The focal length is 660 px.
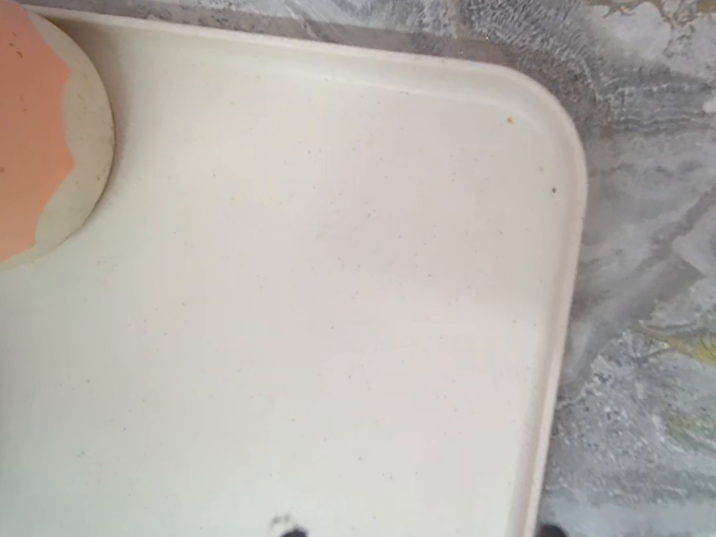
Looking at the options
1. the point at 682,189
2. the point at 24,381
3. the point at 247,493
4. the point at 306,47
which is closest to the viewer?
the point at 682,189

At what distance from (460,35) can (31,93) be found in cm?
13.4

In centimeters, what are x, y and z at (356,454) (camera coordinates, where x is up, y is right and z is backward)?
(-5.4, 0.1, -22.1)

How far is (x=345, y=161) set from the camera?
0.22 meters

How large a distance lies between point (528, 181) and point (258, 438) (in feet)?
0.39

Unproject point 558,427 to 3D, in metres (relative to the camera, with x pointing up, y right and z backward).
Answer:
(-0.043, 0.061, -0.200)

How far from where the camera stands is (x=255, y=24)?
0.23m

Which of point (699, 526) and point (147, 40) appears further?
point (147, 40)

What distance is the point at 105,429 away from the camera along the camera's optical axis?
255mm

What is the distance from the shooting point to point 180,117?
0.24 m

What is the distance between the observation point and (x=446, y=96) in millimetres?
205

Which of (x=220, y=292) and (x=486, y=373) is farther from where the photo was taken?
(x=220, y=292)

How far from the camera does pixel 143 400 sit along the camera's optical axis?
0.25 m

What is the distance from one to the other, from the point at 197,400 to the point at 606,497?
0.446 ft

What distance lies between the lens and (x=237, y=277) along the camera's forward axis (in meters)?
0.23

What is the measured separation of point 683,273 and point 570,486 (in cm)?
6.7

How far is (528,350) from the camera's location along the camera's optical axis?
20.0 cm

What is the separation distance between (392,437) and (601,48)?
0.428ft

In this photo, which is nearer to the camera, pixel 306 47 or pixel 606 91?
pixel 606 91

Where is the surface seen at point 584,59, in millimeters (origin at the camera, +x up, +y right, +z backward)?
(60, 70, -194)

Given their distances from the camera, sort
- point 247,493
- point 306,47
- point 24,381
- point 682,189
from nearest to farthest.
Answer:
point 682,189 → point 306,47 → point 247,493 → point 24,381

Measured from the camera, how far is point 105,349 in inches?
10.01

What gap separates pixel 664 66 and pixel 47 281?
0.749ft
